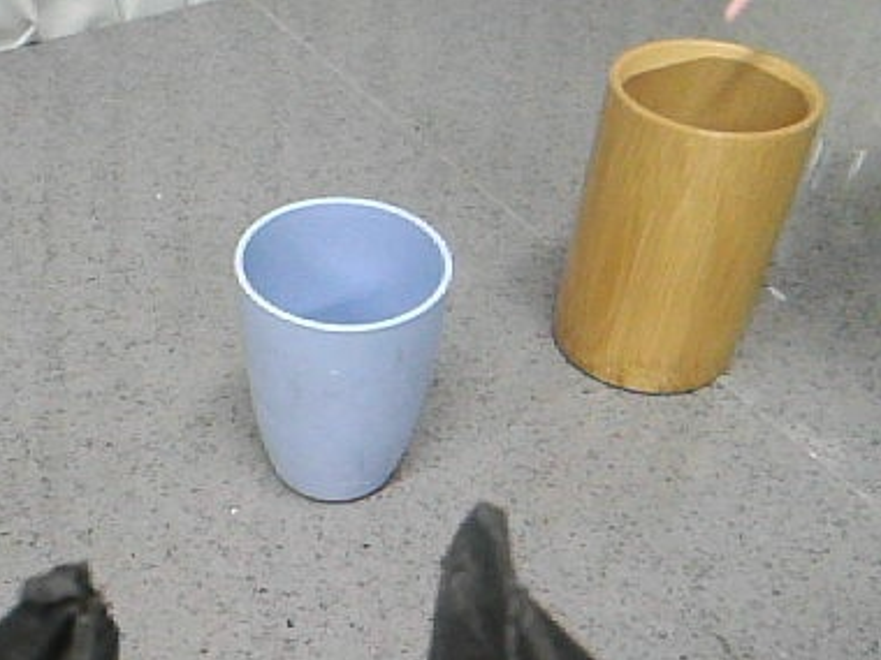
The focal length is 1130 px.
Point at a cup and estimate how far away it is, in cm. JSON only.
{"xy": [344, 279], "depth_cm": 45.5}
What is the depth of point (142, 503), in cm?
46.4
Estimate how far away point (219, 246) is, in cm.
59.3
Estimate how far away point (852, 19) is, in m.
0.78
